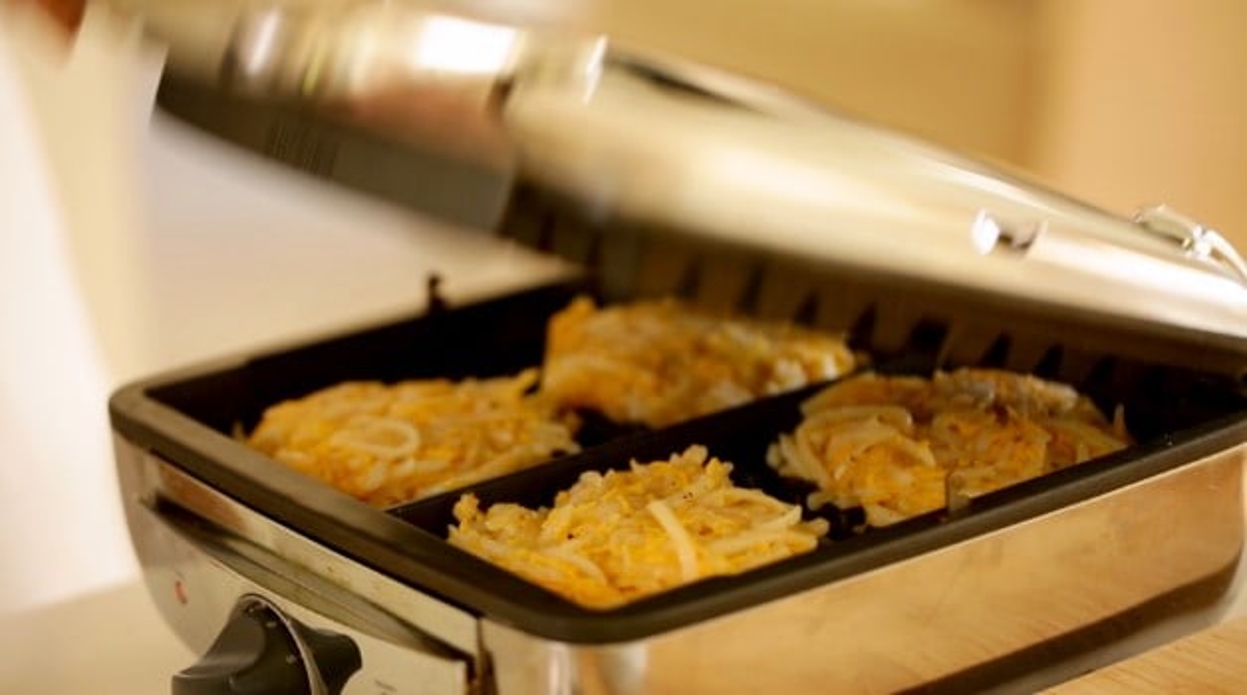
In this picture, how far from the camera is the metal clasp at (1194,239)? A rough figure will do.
80 centimeters
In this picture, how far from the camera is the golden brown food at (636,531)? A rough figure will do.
77 centimeters
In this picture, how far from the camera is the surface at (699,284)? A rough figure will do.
73 centimeters
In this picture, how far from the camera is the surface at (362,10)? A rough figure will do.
73 centimeters
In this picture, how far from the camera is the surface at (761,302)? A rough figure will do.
74 centimeters
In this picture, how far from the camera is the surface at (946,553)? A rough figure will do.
76 centimeters
